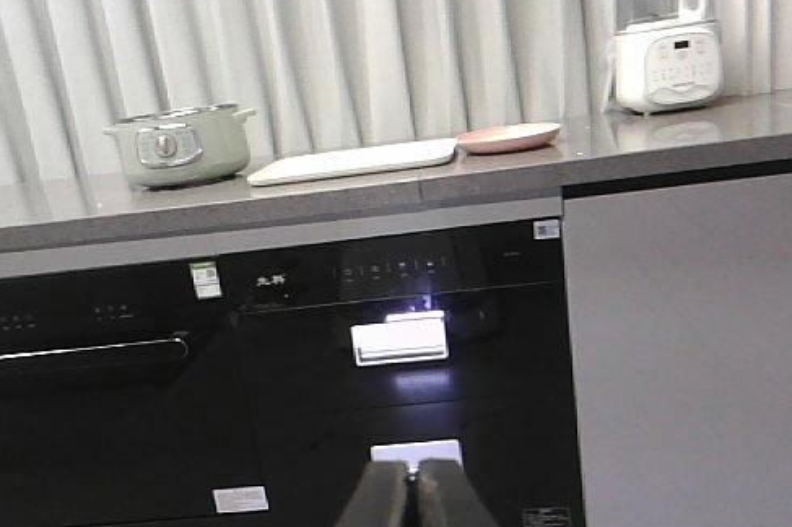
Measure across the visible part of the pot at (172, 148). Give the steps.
True size ≈ 23.6 cm
Opposite edges: (120, 157), (244, 136)
Size in pixels = √((244 - 120)² + (157 - 136)²) = 126 px
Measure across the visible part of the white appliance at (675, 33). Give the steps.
True size ≈ 19.9 cm
Opposite edges: (617, 33), (719, 33)
Size in pixels = 719 - 617 = 102 px
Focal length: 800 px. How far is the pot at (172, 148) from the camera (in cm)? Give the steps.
Depth = focal length × true size / size in pixels = 800 × 23.6 / 126 = 149.8 cm
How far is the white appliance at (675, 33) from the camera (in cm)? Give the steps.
Depth = focal length × true size / size in pixels = 800 × 19.9 / 102 = 156.1 cm
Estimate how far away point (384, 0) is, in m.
1.80
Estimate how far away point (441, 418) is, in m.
1.46
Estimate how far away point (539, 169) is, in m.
1.28
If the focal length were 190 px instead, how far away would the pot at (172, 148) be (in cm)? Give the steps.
Depth = focal length × true size / size in pixels = 190 × 23.6 / 126 = 35.6 cm
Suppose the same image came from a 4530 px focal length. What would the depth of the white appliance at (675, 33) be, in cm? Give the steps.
Depth = focal length × true size / size in pixels = 4530 × 19.9 / 102 = 883.8 cm
